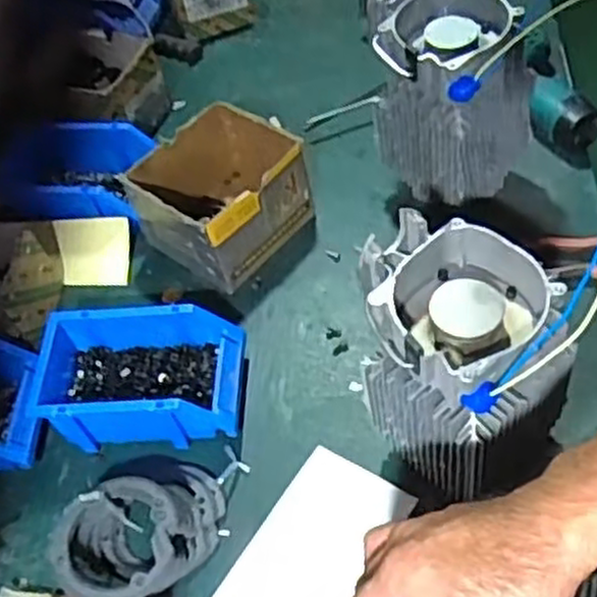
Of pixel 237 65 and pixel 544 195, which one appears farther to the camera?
pixel 237 65

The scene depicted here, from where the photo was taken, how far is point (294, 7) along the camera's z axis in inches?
45.26

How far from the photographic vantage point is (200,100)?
3.347ft

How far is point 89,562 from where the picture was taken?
25.95 inches

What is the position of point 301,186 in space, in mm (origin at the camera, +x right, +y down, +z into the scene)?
(3, -120, 861)

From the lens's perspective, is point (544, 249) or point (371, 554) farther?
point (544, 249)

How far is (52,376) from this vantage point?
0.760 metres

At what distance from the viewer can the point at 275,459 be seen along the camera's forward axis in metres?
0.718

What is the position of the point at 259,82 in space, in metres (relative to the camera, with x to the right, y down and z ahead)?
(-0.051, -0.284, 1.053)

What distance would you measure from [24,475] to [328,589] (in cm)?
31.4

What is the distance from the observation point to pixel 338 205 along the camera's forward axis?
89.6cm

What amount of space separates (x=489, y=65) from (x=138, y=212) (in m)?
0.391

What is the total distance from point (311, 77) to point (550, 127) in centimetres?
32.9

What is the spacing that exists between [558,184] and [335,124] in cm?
28.0

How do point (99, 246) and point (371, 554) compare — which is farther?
point (99, 246)

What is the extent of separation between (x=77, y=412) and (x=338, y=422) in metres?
0.234

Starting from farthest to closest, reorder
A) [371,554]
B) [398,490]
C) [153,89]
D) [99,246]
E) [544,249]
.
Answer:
1. [153,89]
2. [99,246]
3. [544,249]
4. [398,490]
5. [371,554]

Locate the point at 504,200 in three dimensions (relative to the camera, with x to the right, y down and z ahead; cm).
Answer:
(22.4, -10.7, 85.4)

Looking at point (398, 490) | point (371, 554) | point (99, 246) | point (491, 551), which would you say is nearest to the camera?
point (491, 551)

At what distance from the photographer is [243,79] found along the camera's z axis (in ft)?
3.454

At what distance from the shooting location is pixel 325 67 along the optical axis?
1069mm

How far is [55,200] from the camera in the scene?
2.860ft

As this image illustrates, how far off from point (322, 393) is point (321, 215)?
23.0 centimetres
